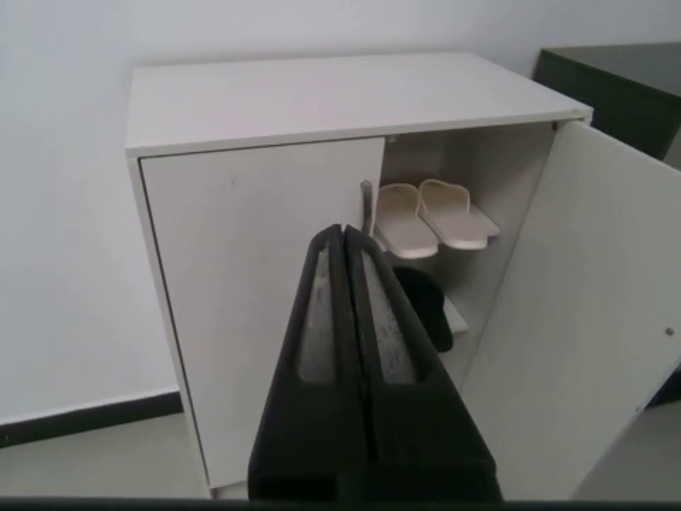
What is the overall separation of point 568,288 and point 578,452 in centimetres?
21.4

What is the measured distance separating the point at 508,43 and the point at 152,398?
897 millimetres

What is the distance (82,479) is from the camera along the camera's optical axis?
84.0cm

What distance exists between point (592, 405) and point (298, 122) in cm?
47.8

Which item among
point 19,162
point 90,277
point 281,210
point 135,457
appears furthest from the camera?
point 135,457

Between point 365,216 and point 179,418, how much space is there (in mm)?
701

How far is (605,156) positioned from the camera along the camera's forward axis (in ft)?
1.643

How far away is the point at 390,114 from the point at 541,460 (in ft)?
1.747

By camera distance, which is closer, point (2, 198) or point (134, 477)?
point (2, 198)

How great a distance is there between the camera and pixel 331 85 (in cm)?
51.9

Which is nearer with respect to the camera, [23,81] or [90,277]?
[23,81]

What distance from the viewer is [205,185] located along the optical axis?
0.404 m

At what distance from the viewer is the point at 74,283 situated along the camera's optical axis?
0.712 metres

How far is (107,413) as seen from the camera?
894 millimetres

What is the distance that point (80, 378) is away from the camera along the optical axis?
0.832 meters

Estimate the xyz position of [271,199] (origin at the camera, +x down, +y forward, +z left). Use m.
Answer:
(-0.053, 0.438, 0.066)

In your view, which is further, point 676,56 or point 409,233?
point 676,56

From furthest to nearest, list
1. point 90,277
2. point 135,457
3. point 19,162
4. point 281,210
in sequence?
1. point 135,457
2. point 90,277
3. point 19,162
4. point 281,210

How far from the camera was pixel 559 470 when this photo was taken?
64.5 centimetres

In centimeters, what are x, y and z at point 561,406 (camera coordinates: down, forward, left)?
(19.6, 62.3, -28.4)

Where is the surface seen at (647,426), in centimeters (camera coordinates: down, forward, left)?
(43.8, 124.2, -78.1)

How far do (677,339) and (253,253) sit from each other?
0.419 meters

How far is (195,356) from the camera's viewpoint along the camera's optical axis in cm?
52.2
